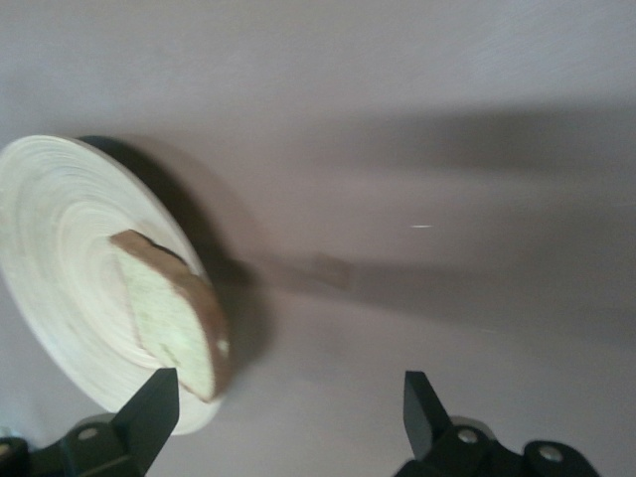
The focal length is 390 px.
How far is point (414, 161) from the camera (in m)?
0.219
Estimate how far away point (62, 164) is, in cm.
31.4
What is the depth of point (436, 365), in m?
0.259
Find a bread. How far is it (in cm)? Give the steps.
Position in the image: (180, 322)
Opposite edges: (157, 245), (202, 401)
Size in the image = sqrt((202 - 157)^2 + (401 - 245)^2) = 162 px
True size ≈ 12.3 cm
Distance from the camera = focal length * true size / size in the image = 390 * 12.3 / 162 = 29.6 cm
